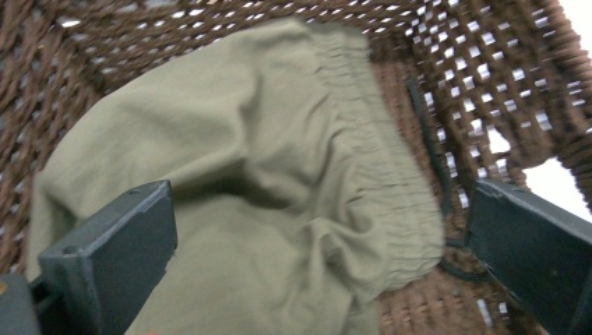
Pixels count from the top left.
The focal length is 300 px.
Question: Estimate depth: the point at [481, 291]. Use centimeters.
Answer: Estimated at 21.0 cm.

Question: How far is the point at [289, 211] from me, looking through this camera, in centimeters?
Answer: Somewhere near 22.3 cm.

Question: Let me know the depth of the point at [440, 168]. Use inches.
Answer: Approximately 9.4 in.

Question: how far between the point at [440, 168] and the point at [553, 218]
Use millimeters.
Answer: Close to 189 mm.

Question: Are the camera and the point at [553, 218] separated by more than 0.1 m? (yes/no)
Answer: No

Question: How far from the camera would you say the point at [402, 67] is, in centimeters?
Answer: The depth is 27.8 cm.

